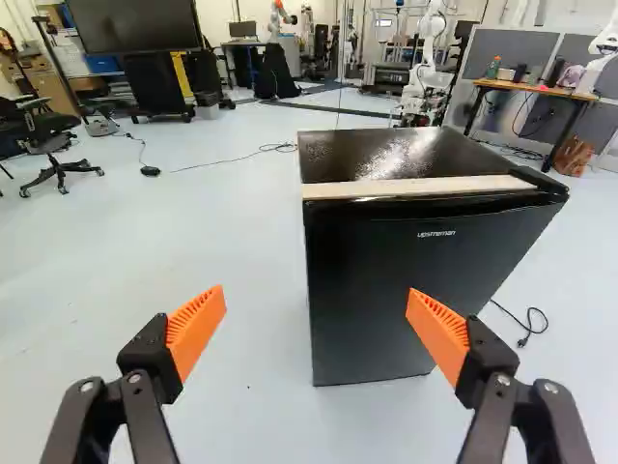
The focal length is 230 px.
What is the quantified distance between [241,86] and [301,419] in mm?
8237

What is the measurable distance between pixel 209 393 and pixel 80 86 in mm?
6237

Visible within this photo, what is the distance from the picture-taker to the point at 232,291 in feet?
4.040

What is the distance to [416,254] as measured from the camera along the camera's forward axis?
17.66 inches

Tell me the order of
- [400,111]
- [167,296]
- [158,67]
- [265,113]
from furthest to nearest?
1. [265,113]
2. [158,67]
3. [400,111]
4. [167,296]

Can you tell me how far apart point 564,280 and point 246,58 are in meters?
7.665

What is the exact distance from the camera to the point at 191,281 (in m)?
1.278

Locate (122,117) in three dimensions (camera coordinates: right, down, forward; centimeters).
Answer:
(-372.5, -236.1, 431.4)

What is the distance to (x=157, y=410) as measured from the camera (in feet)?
0.294

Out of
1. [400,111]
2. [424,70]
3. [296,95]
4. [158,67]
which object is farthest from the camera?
[296,95]

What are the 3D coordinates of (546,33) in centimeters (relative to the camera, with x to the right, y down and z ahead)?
(226.8, -206.7, 214.3)

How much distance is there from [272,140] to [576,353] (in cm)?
339.0

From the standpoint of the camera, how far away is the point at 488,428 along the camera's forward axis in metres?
0.084

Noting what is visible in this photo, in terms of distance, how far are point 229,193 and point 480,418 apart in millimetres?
2189

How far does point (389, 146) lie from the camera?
57.7 cm

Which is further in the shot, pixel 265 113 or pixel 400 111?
pixel 265 113

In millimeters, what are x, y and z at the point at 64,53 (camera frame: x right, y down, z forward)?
(-3996, -2962, 3399)

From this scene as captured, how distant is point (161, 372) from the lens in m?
0.111

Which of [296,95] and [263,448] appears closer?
[263,448]

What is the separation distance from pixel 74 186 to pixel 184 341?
3128 millimetres

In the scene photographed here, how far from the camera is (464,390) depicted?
0.113 metres

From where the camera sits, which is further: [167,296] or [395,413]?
[167,296]

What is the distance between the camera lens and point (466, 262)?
0.478 m
